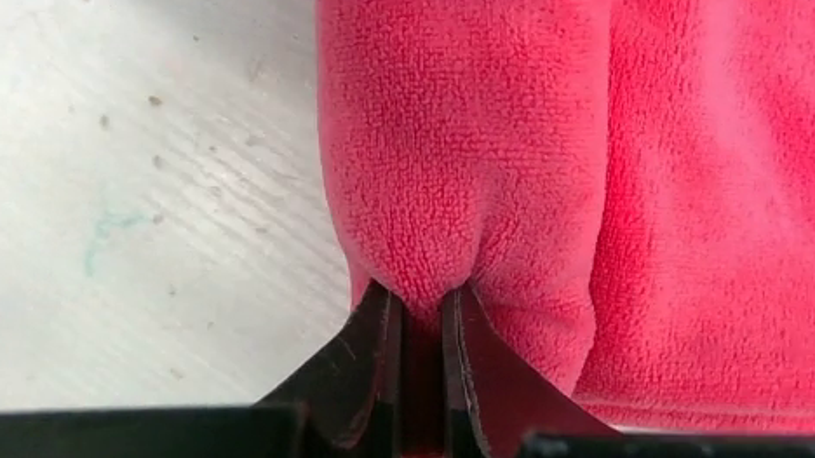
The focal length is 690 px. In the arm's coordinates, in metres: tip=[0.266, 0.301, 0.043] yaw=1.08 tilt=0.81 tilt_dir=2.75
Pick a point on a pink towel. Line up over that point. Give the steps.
Pink towel: at (657, 103)
Spot straight below the gripper: (435, 273)
Error right in the picture ~ 0.053 m
Error up in the picture ~ 0.043 m
Picture right, in the arm's axes = (cos(yaw), sin(yaw)) = (cos(1.08), sin(1.08)) = (0.471, 0.882)
Picture up, in the arm's axes = (-sin(yaw), cos(yaw)) = (-0.882, 0.471)
Move = error right * picture right + error up * picture up = 0.053 * (0.471, 0.882) + 0.043 * (-0.882, 0.471) = (-0.013, 0.067) m
Target = tip + move = (0.266, 0.301) + (-0.013, 0.067) = (0.253, 0.368) m
Distance to move = sqrt((-0.013)**2 + 0.067**2) = 0.068 m
Lined up before the move (within 0.02 m)? 0.068 >= 0.02, so no
